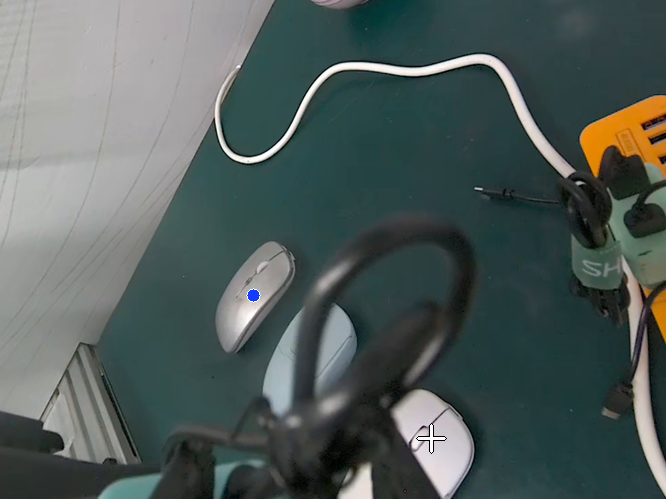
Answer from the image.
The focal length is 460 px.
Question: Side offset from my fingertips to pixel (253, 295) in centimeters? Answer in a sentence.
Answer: The sideways correction needed to align the end effector with pixel (253, 295) is 3.2 cm left.

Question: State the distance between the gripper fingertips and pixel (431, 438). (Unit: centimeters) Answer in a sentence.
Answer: Distance from the claw tips to pixel (431, 438) is estimated at 23.0 cm.

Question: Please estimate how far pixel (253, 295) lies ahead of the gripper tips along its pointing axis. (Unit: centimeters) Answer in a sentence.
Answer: The forward distance from the fingertips along the approach axis to pixel (253, 295) is 29.2 cm.

